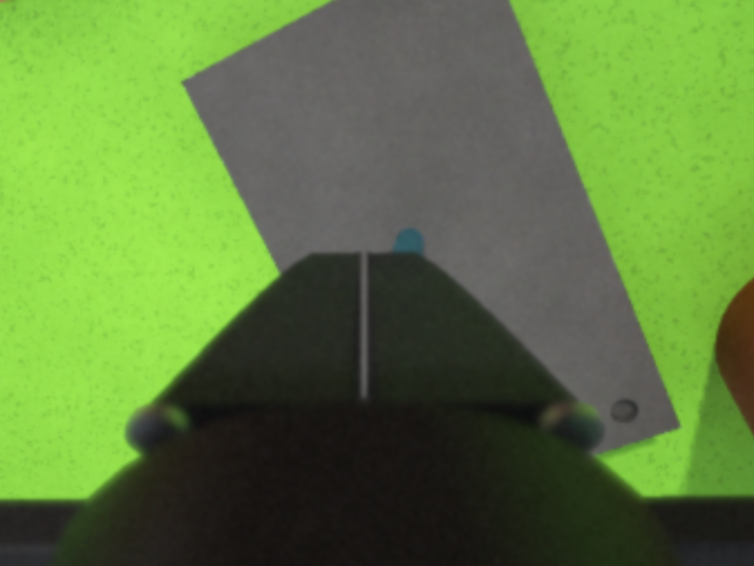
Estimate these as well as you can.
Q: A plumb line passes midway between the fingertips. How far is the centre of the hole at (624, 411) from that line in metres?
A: About 0.08m
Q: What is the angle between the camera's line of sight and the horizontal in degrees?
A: About 71 deg
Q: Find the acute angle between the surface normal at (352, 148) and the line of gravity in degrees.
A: About 0 deg
